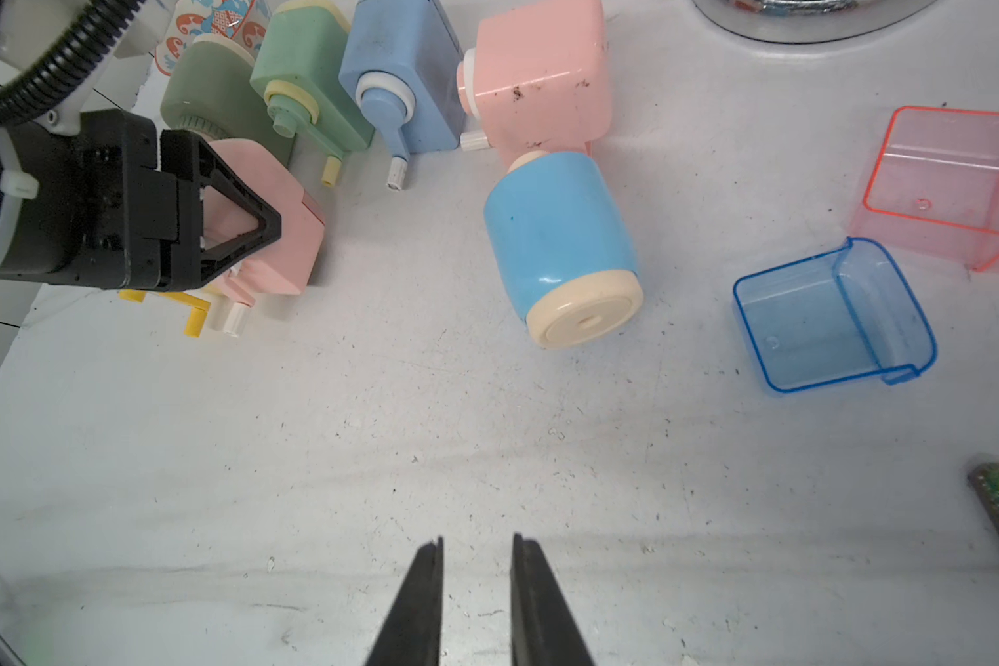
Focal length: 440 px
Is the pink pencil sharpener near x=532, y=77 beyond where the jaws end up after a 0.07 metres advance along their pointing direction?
yes
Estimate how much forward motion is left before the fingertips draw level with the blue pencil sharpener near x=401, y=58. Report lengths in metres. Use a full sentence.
In the pointing direction, the distance still to close between the jaws and the blue pencil sharpener near x=401, y=58 is 0.222 metres.
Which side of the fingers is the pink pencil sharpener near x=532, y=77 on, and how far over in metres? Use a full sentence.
The off-center distance of the pink pencil sharpener near x=532, y=77 from the gripper centerline is 0.024 metres right.
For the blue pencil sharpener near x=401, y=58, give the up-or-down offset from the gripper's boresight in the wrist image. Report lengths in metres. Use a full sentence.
Measured in the wrist cam image, the blue pencil sharpener near x=401, y=58's vertical distance from the end effector's aim line is 0.097 metres up.
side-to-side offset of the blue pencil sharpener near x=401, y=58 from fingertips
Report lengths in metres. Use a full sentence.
The horizontal offset in the image from the tool tip to the blue pencil sharpener near x=401, y=58 is 0.046 metres left.
